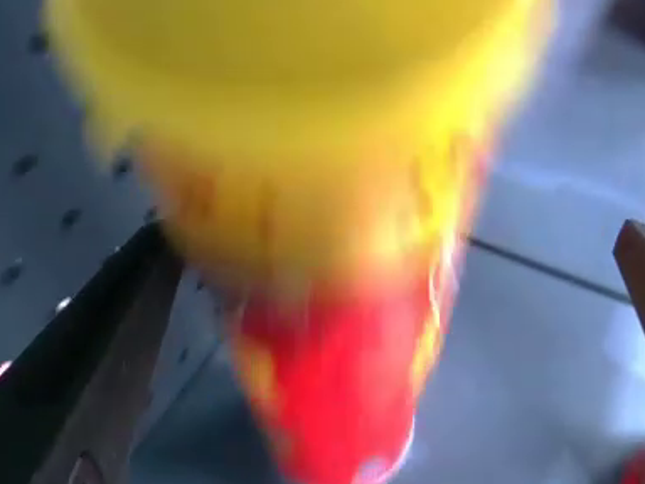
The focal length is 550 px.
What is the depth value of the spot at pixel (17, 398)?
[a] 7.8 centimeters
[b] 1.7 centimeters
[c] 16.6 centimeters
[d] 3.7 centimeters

a

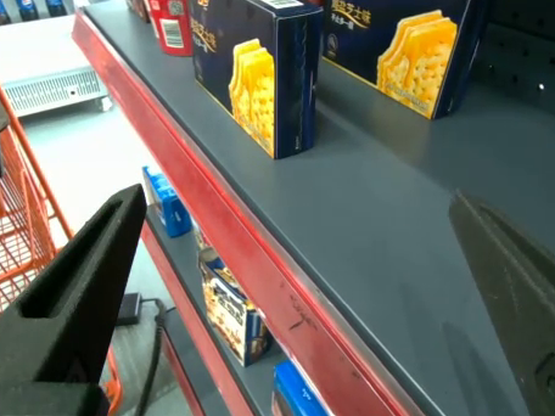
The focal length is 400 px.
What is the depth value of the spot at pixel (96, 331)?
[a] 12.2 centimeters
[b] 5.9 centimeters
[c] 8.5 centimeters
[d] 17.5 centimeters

c

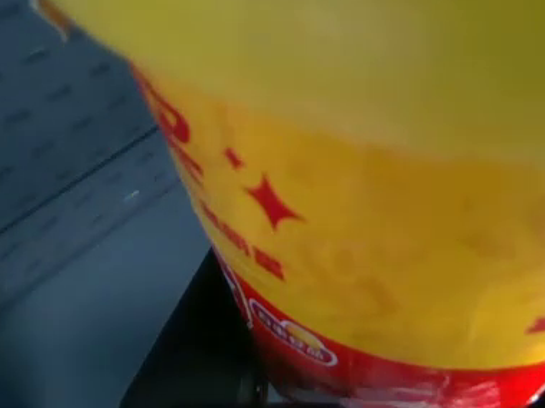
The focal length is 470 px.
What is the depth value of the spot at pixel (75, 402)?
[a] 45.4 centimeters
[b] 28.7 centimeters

b

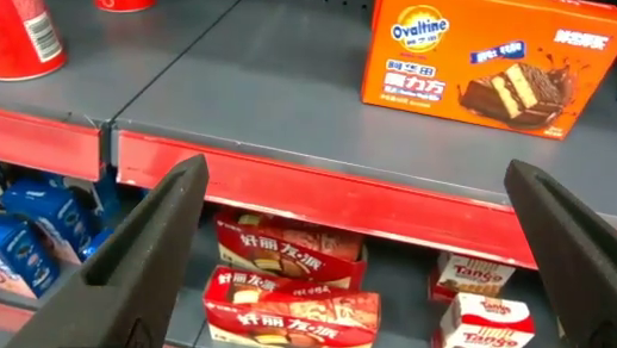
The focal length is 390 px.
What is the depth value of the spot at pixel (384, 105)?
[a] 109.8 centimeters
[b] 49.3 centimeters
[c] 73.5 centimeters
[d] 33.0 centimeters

d

